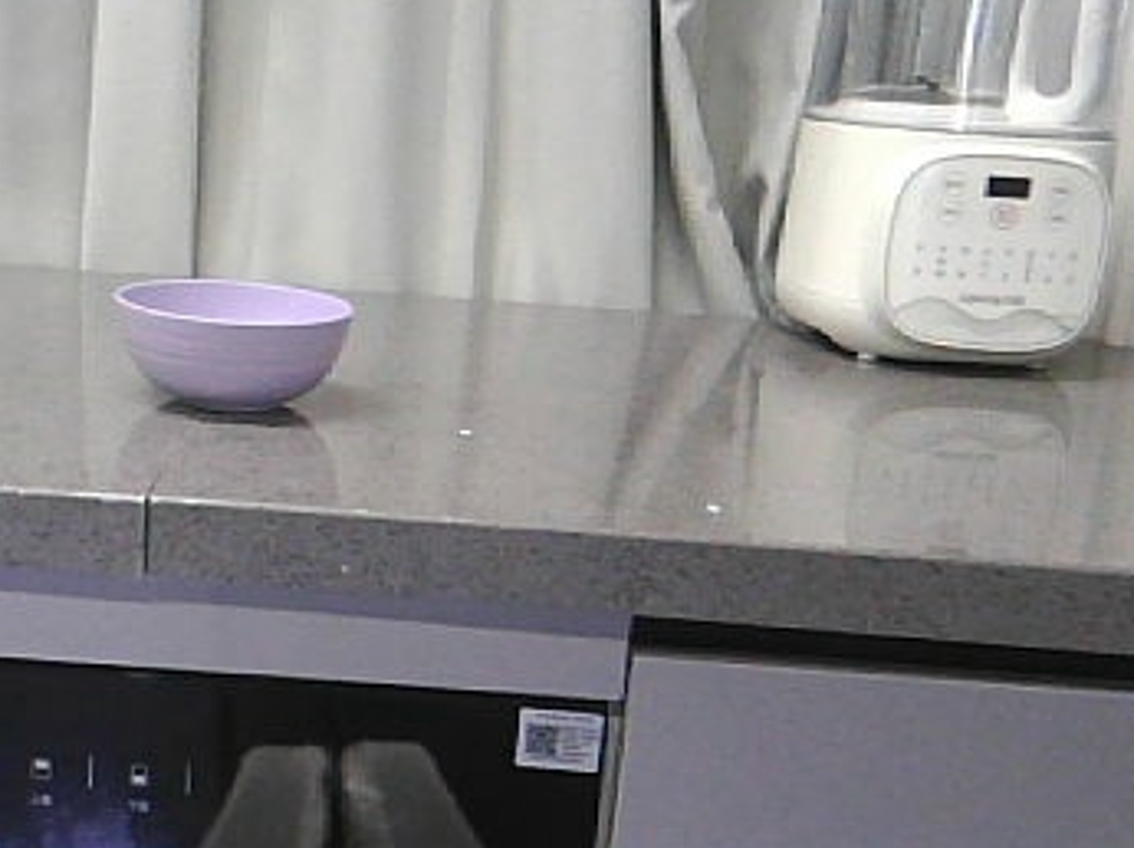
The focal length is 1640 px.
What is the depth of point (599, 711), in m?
0.783
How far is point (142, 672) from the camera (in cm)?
78.4
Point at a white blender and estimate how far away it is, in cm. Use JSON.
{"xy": [945, 238], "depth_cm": 112.4}
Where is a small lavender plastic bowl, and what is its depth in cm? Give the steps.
Pixel: (221, 343)
Endpoints: (129, 345), (340, 345)
Size in the image = 340 - 129 = 211 px
Actual size ≈ 11.3 cm
Depth = focal length × actual size / size in the image = 1640 × 11.3 / 211 = 87.8 cm
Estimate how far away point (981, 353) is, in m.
1.152
